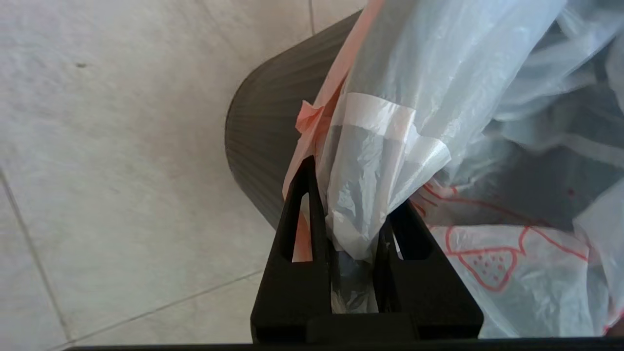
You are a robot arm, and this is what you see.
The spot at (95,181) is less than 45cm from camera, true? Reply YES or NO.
YES
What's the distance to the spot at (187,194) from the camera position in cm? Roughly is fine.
33cm
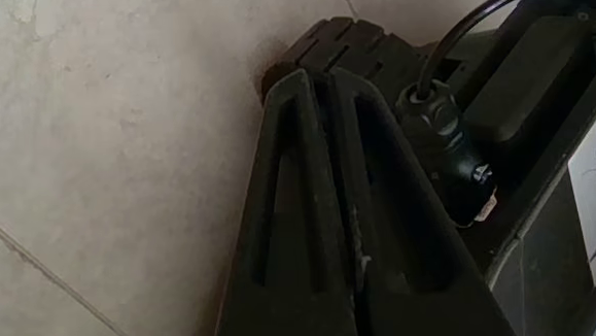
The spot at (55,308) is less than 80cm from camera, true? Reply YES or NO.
YES
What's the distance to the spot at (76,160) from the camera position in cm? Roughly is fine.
40cm
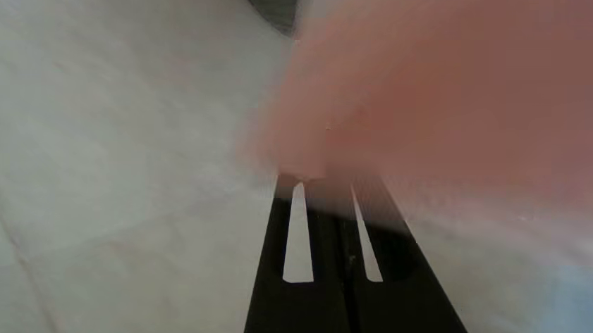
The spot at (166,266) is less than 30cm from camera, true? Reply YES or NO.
NO
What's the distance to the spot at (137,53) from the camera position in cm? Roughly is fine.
33cm
